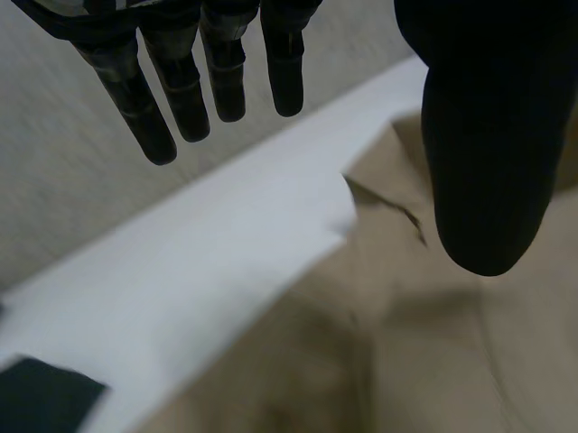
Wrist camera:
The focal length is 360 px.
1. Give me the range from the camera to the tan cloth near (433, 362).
Roughly 0.185m.
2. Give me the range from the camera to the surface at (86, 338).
Roughly 0.324m.
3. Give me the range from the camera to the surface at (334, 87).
Roughly 0.791m.
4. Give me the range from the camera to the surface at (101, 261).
Roughly 0.487m.
